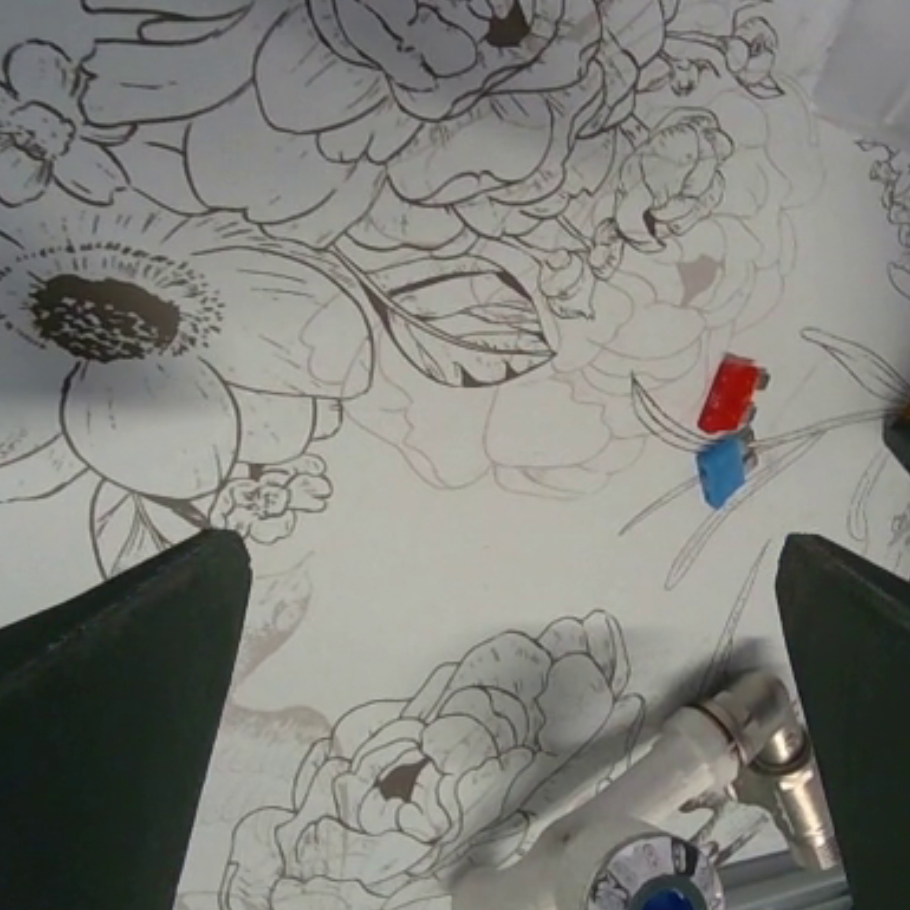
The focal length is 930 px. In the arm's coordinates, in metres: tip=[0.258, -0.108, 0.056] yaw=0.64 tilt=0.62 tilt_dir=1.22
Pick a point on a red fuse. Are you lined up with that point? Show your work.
Red fuse: at (726, 412)
Spot straight below the gripper: (358, 408)
Offset right in the image ≈ 0.099 m
Offset up in the image ≈ -0.030 m
Image right, in the arm's axes = (cos(yaw), sin(yaw)) = (cos(0.64), sin(0.64)) = (0.802, 0.597)
Image up, in the arm's axes = (-sin(yaw), cos(yaw)) = (-0.597, 0.802)
Move = offset right · image right + offset up · image up = 0.099 · (0.802, 0.597) + (-0.030) · (-0.597, 0.802) = (0.097, 0.035) m
Target = tip + move = (0.258, -0.108) + (0.097, 0.035) = (0.355, -0.073) m
Length of the move = √(0.097² + 0.035²) = 0.103 m
Lined up (within 0.02 m)? 0.103 ≥ 0.02, so no
